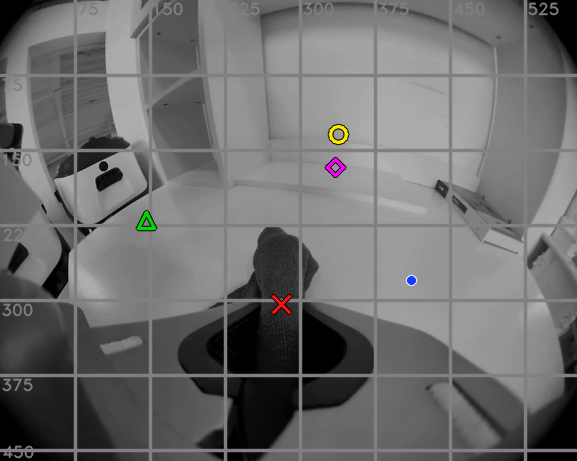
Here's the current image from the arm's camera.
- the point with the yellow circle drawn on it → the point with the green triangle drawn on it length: 0.525 m
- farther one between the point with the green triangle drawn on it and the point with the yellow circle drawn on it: the point with the yellow circle drawn on it
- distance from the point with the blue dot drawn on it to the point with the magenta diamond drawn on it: 0.335 m
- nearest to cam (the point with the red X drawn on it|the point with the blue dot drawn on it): the point with the red X drawn on it
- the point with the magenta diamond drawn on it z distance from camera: 0.376 m
